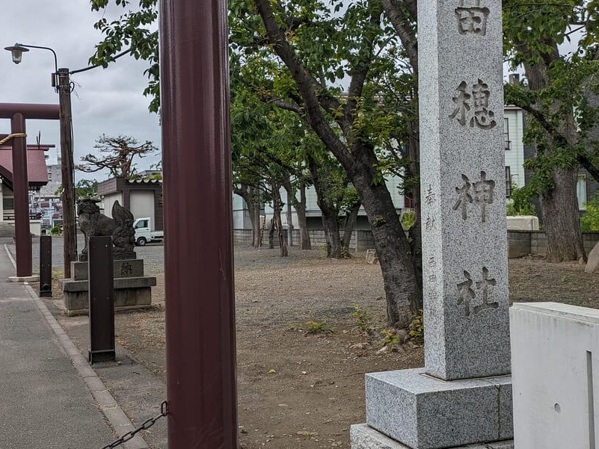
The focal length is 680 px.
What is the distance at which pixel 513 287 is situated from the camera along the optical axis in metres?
13.9

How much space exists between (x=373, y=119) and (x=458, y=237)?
5011 millimetres

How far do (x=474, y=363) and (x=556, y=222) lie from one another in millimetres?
16469

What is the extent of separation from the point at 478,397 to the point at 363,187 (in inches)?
210

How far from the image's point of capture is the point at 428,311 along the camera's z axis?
4.31 m

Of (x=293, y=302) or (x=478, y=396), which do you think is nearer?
(x=478, y=396)

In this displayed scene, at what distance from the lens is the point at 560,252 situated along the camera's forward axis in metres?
19.7

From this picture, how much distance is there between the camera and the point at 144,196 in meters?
54.6

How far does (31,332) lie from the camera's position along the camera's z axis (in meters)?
10.7

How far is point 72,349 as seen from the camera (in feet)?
30.1

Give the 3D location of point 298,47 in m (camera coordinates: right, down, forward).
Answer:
(-0.03, -2.62, 10.09)

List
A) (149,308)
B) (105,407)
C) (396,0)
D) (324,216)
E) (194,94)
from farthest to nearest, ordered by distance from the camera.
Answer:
(324,216) → (149,308) → (396,0) → (105,407) → (194,94)

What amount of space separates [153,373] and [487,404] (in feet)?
15.3

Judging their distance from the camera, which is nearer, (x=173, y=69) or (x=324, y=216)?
(x=173, y=69)

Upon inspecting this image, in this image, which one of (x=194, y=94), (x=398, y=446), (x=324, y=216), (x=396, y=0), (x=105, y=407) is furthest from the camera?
(x=324, y=216)

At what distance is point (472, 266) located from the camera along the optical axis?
4.32 meters

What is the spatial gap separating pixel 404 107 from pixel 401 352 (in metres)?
3.66

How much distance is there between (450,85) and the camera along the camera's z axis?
440 cm

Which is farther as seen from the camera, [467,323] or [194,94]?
[467,323]

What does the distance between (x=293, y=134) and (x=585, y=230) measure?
1246cm

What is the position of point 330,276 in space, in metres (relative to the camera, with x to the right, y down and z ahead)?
(0.83, 1.40, 18.75)

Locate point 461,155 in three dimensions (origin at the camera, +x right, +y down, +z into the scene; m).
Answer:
(1.01, -0.44, 4.40)

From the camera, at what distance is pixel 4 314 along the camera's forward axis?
41.4 feet
